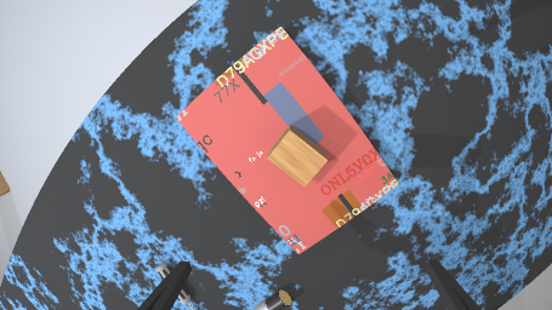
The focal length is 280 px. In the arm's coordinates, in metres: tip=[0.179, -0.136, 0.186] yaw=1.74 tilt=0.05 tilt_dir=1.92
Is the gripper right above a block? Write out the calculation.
Block: pixel (297, 155)
Going straight down, the gripper lands at: (300, 159)
Offset right in the image ≈ -0.001 m
Offset up in the image ≈ 0.003 m
Image right, in the arm's axes = (cos(yaw), sin(yaw)) = (cos(1.74), sin(1.74)) = (-0.168, 0.986)
Image up, in the arm's axes = (-sin(yaw), cos(yaw)) = (-0.986, -0.168)
Move = offset right * image right + offset up * image up = -0.001 * (-0.168, 0.986) + 0.003 * (-0.986, -0.168) = (-0.003, -0.001) m
New position = tip + move = (0.179, -0.136) + (-0.003, -0.001) = (0.176, -0.137) m
Length of the move = sqrt((-0.003)^2 + (-0.001)^2) = 0.003 m
Lined up (within 0.02 m)? 0.003 < 0.02, so yes
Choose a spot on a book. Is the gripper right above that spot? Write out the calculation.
Book: pixel (261, 118)
Going straight down, the gripper lands at: (300, 159)
Offset right in the image ≈ -0.036 m
Offset up in the image ≈ 0.033 m
Image right, in the arm's axes = (cos(yaw), sin(yaw)) = (cos(1.74), sin(1.74)) = (-0.168, 0.986)
Image up, in the arm's axes = (-sin(yaw), cos(yaw)) = (-0.986, -0.168)
Move = offset right * image right + offset up * image up = -0.036 * (-0.168, 0.986) + 0.033 * (-0.986, -0.168) = (-0.026, -0.041) m
New position = tip + move = (0.179, -0.136) + (-0.026, -0.041) = (0.153, -0.177) m
Length of the move = sqrt((-0.026)^2 + (-0.041)^2) = 0.049 m
Lined up (within 0.02 m)? 0.049 >= 0.02, so no
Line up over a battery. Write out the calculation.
Battery: pixel (272, 305)
Going straight down, the gripper lands at: (300, 159)
Offset right in the image ≈ -0.038 m
Offset up in the image ≈ -0.199 m
Image right, in the arm's axes = (cos(yaw), sin(yaw)) = (cos(1.74), sin(1.74)) = (-0.168, 0.986)
Image up, in the arm's axes = (-sin(yaw), cos(yaw)) = (-0.986, -0.168)
Move = offset right * image right + offset up * image up = -0.038 * (-0.168, 0.986) + (-0.199) * (-0.986, -0.168) = (0.203, -0.004) m
New position = tip + move = (0.179, -0.136) + (0.203, -0.004) = (0.382, -0.140) m
Length of the move = sqrt(0.203^2 + (-0.004)^2) = 0.203 m
Already lined up (within 0.02 m)? 0.203 >= 0.02, so no
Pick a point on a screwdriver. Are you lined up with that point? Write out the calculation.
Screwdriver: pixel (185, 294)
Going straight down, the gripper lands at: (300, 159)
Offset right in the image ≈ -0.162 m
Offset up in the image ≈ -0.198 m
Image right, in the arm's axes = (cos(yaw), sin(yaw)) = (cos(1.74), sin(1.74)) = (-0.168, 0.986)
Image up, in the arm's axes = (-sin(yaw), cos(yaw)) = (-0.986, -0.168)
Move = offset right * image right + offset up * image up = -0.162 * (-0.168, 0.986) + (-0.198) * (-0.986, -0.168) = (0.222, -0.126) m
New position = tip + move = (0.179, -0.136) + (0.222, -0.126) = (0.401, -0.262) m
Length of the move = sqrt(0.222^2 + (-0.126)^2) = 0.255 m
Lined up (within 0.02 m)? 0.255 >= 0.02, so no
